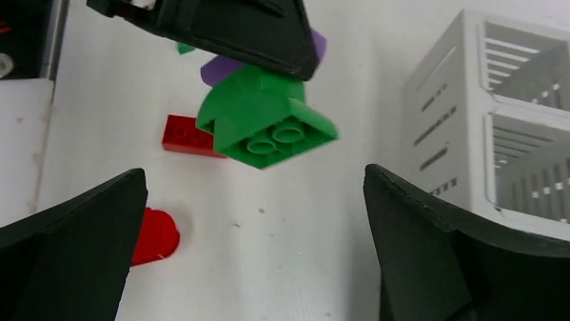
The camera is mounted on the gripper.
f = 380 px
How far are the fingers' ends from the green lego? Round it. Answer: 0.02 meters
